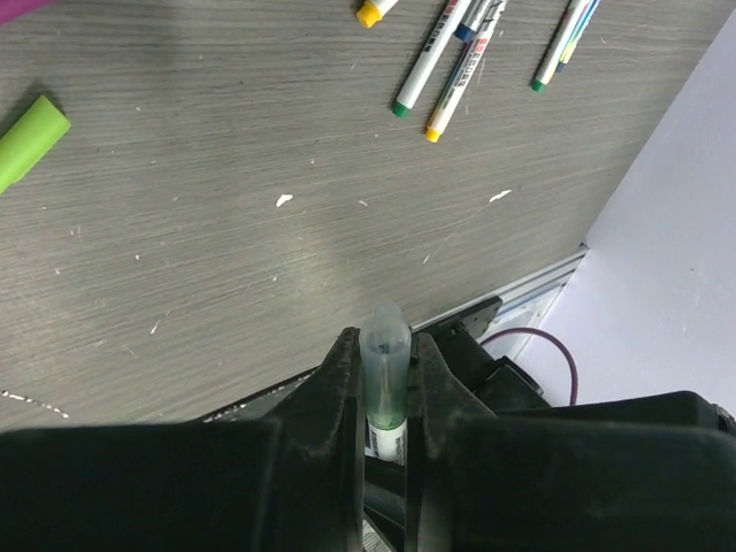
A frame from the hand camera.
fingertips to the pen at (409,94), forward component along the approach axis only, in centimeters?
17.8 cm
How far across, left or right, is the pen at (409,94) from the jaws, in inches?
right by 0.5 in
